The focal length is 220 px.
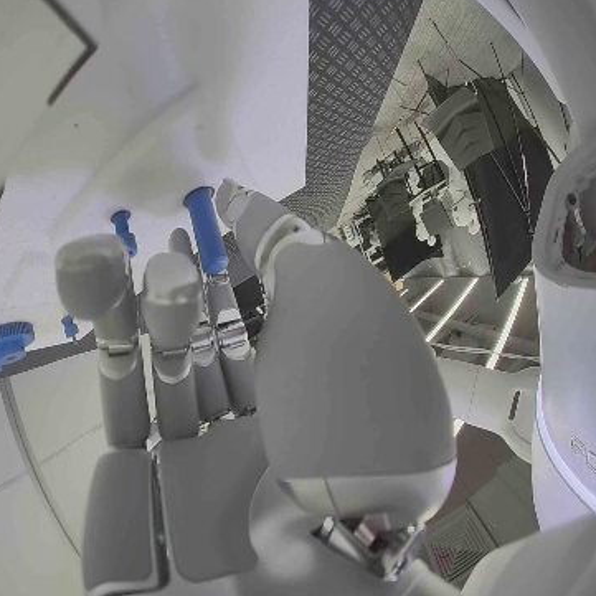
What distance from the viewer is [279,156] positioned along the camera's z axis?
6.03 inches

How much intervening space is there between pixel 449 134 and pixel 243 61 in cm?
179.4

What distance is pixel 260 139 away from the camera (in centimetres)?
12.2

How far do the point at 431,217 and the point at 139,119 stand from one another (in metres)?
2.562

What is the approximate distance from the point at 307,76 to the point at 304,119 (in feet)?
0.110

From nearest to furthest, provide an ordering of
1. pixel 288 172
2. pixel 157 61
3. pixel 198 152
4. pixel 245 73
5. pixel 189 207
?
pixel 157 61 → pixel 245 73 → pixel 198 152 → pixel 189 207 → pixel 288 172

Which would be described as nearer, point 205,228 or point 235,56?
point 235,56

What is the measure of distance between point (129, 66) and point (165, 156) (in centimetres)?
4.6

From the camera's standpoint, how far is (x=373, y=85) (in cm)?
12.5

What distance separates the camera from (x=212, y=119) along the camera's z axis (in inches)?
3.43

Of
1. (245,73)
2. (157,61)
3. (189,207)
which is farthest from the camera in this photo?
(189,207)

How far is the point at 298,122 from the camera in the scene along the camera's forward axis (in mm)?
128

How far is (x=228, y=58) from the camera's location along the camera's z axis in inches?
2.52

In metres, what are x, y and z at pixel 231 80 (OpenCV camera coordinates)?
(-0.027, -0.075, 0.074)

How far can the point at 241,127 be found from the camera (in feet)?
0.341

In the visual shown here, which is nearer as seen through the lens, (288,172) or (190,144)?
(190,144)

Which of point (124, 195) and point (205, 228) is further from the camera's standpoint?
point (205, 228)

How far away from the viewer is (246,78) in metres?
0.077

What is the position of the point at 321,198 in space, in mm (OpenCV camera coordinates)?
(35, -115, 311)

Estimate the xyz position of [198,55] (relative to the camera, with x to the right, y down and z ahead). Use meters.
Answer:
(-0.034, -0.071, 0.056)

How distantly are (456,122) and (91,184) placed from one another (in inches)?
70.87

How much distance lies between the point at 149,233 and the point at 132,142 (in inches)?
3.03

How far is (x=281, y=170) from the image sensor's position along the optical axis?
0.174 meters
